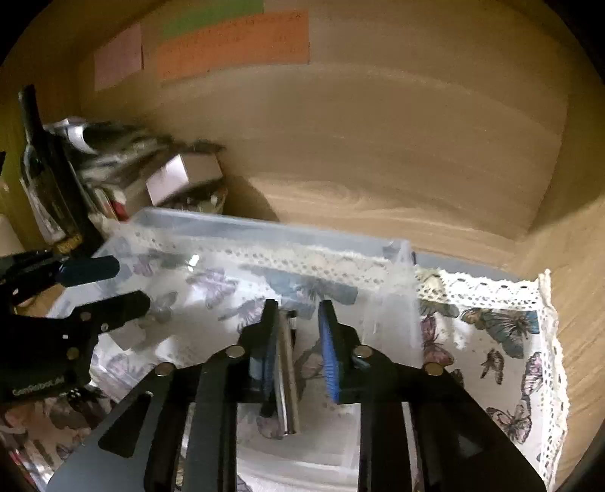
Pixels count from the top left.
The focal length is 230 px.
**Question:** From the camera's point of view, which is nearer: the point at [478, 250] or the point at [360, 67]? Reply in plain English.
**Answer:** The point at [360, 67] is nearer.

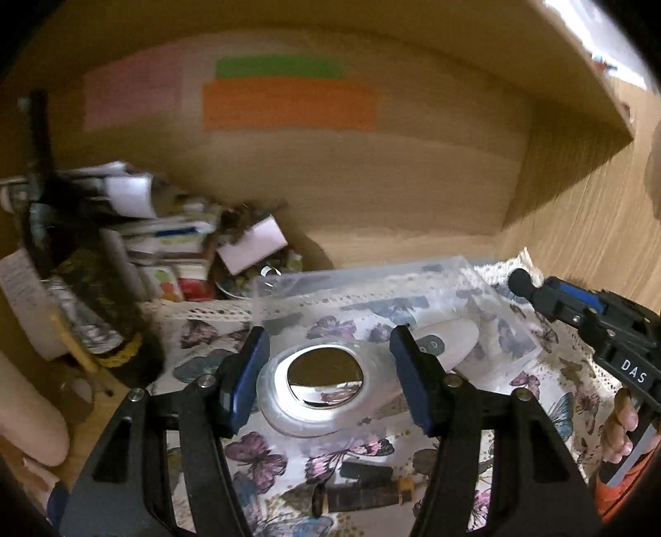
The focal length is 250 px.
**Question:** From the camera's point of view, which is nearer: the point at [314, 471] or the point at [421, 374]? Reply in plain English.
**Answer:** The point at [421, 374] is nearer.

